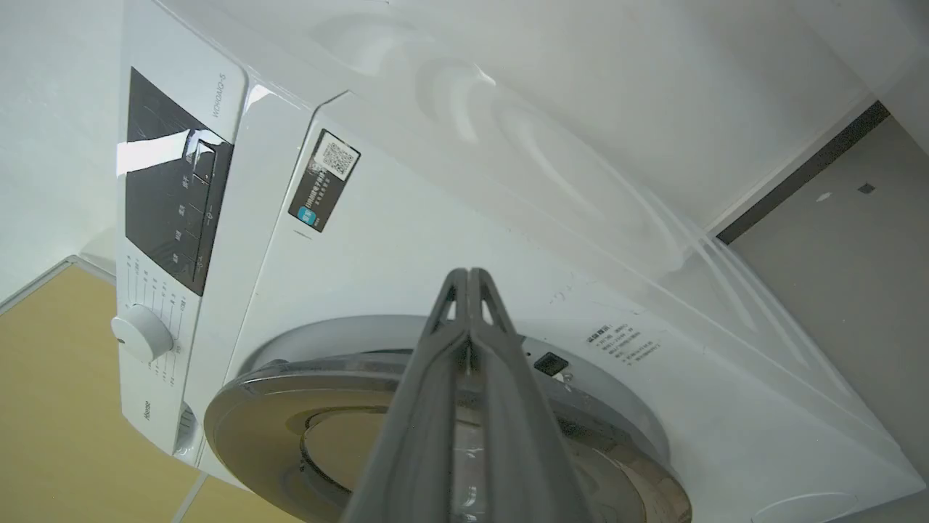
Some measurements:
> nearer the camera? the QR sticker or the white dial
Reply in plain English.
The QR sticker sits closer.
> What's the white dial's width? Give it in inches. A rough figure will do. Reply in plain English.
The white dial: about 2 inches.
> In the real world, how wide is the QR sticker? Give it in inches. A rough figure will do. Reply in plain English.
My estimate is 1 inch.
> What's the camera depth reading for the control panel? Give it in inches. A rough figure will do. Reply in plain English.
Estimated at 10 inches.
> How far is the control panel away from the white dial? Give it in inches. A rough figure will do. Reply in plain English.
Straight line: 6 inches.
